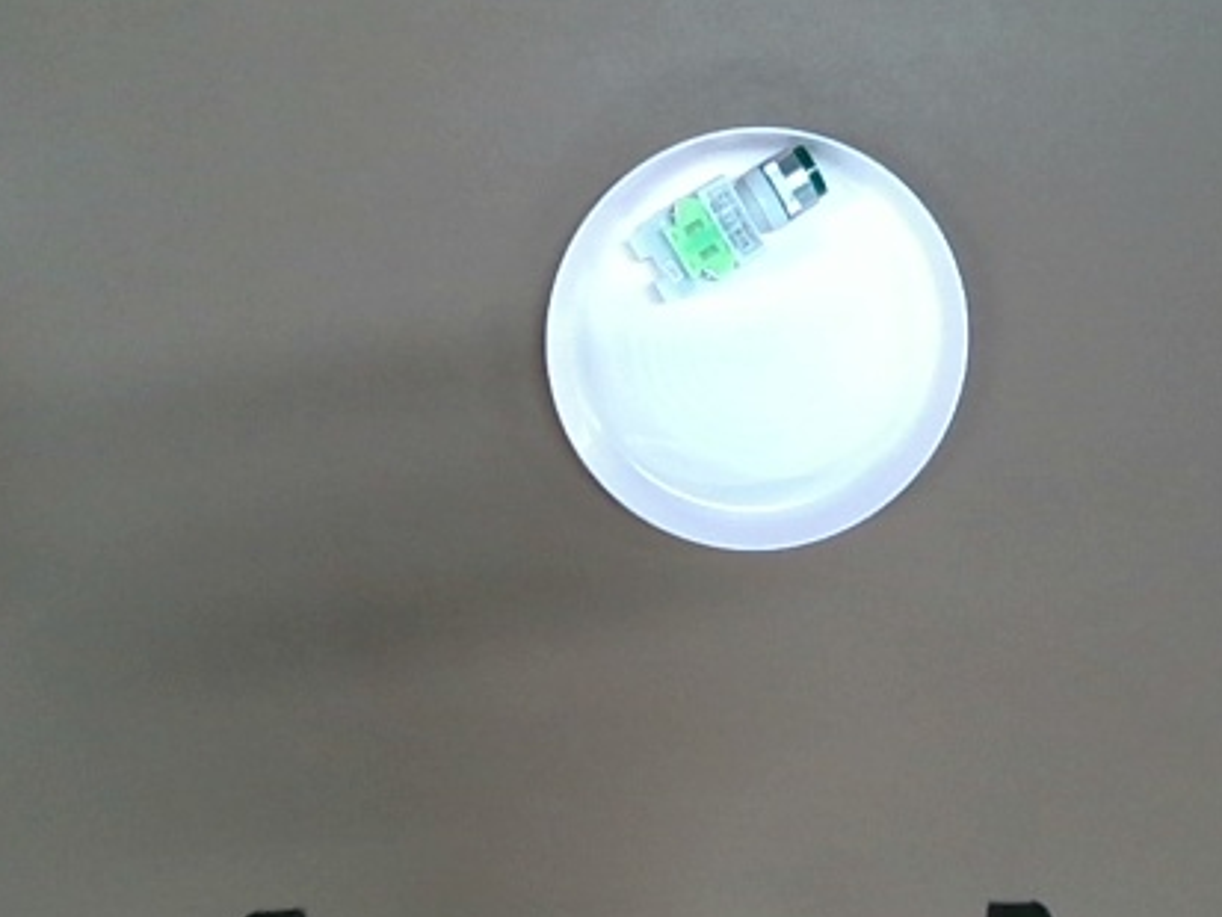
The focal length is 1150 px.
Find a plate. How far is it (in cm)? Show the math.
Position in the image: (761, 409)
Endpoints: (545, 338), (966, 338)
Apparent span = 966 - 545 = 421 px
Real span: about 18.5 cm
Distance = focal length * real span / apparent span = 1150 * 18.5 / 421 = 50.5 cm
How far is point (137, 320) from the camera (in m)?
0.50
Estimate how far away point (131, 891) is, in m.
0.57
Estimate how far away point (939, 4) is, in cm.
48.0
